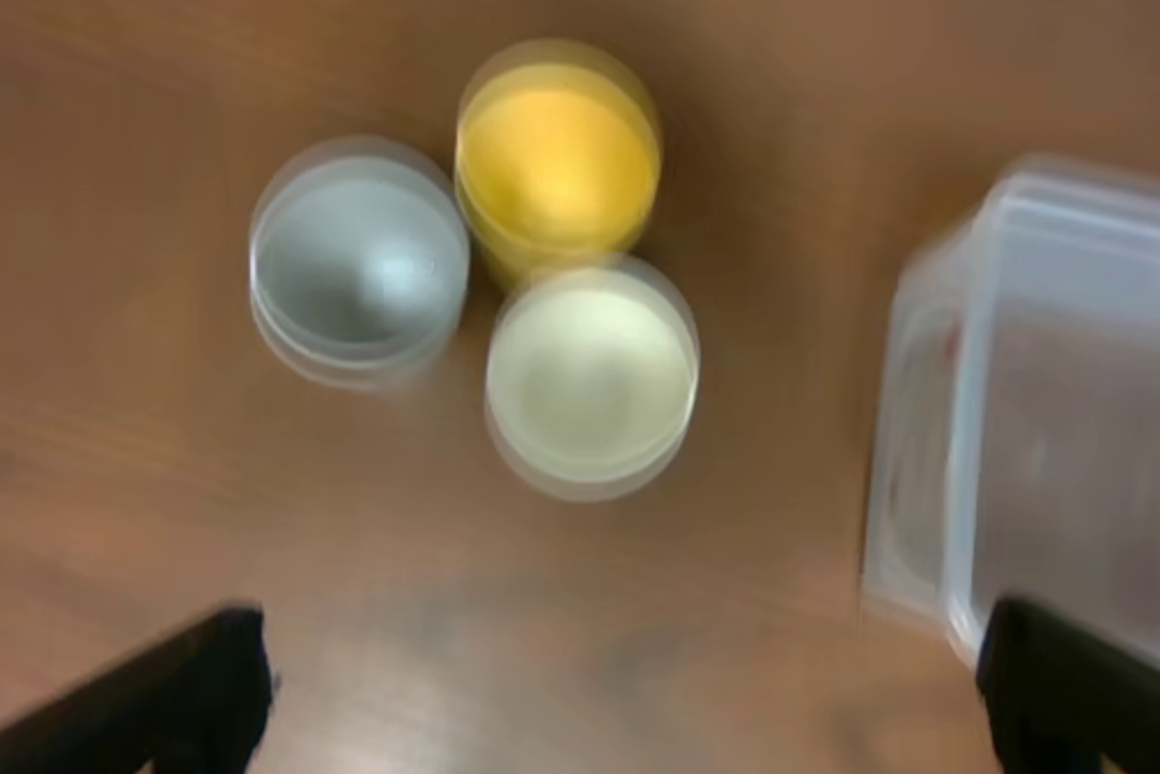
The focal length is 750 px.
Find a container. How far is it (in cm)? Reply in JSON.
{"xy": [361, 249], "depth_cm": 31.0}
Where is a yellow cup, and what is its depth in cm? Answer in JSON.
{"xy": [554, 129], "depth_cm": 28.5}
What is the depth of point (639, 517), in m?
0.345
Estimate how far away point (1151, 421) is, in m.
0.384
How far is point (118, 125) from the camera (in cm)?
34.4
